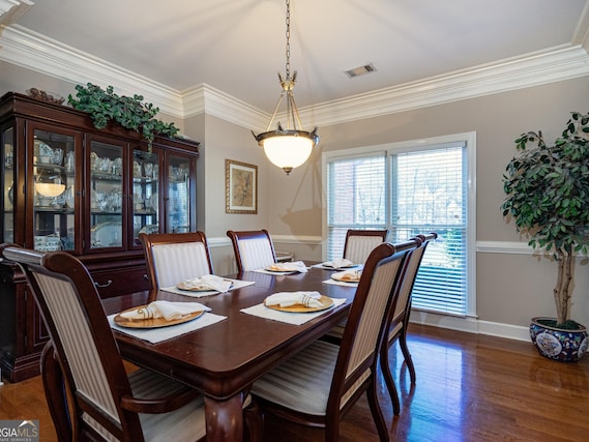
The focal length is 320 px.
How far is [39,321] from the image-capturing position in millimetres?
2375

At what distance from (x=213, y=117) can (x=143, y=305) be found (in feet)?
9.30

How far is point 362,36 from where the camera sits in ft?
8.47

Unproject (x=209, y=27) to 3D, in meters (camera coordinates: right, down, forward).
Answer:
(-0.66, -1.51, 2.50)

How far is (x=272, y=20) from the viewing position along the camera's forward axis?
2399 mm

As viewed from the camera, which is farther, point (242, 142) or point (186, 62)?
point (242, 142)

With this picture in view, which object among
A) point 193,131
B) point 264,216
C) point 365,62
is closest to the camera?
point 365,62

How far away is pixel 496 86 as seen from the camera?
10.0 feet

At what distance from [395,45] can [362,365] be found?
257cm

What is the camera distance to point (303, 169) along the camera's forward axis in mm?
4314

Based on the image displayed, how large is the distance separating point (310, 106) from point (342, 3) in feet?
6.38

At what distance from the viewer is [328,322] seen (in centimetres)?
134

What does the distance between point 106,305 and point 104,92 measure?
2.07 metres

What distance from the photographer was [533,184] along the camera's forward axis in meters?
2.59

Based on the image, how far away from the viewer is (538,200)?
255cm

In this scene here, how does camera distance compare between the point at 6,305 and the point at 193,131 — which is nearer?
the point at 6,305

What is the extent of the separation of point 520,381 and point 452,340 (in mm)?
794

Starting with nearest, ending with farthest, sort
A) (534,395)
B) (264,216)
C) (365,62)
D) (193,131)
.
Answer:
1. (534,395)
2. (365,62)
3. (193,131)
4. (264,216)

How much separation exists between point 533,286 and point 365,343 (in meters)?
2.48

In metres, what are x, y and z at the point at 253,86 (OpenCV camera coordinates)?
(-0.46, -1.51, 3.59)

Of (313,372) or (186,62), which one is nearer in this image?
(313,372)

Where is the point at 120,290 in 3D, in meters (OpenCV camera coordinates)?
(-1.50, 0.60, 2.80)

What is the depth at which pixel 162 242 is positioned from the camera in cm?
213
